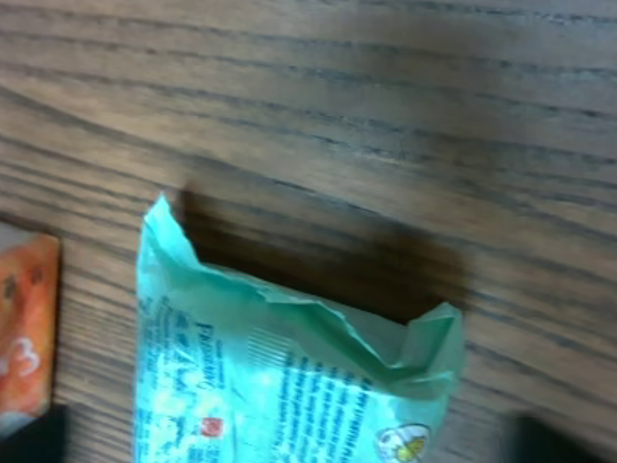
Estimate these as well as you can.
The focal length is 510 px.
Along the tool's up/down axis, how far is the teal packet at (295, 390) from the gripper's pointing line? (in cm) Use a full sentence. In the gripper's frame, the teal packet at (295, 390) sits relative to its pointing line, up or down, at 0.2 centimeters up.
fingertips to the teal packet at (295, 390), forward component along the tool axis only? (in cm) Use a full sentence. The approach-axis offset between the TCP and the teal packet at (295, 390) is 1.0 centimeters.
